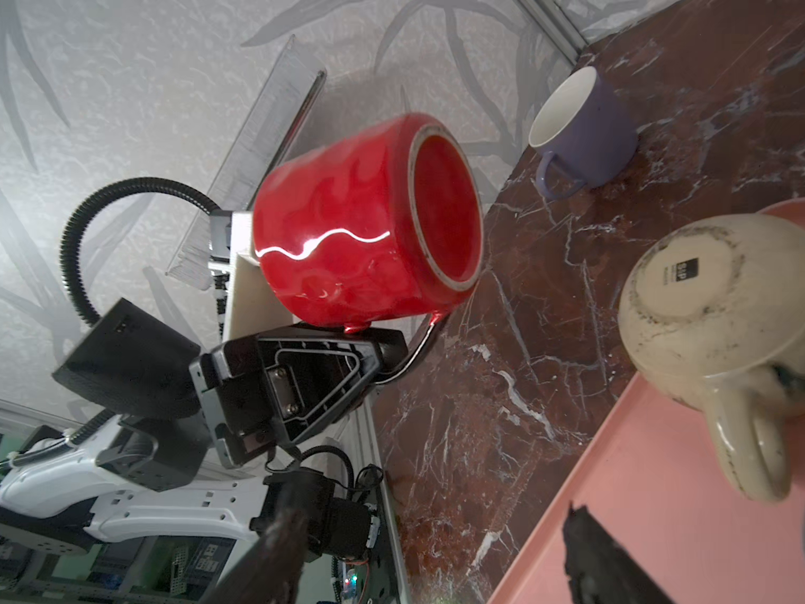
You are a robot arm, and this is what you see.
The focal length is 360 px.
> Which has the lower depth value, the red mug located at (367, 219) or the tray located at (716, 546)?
red mug
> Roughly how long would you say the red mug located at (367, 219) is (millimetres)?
106
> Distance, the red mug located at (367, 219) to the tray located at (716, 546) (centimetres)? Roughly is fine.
25
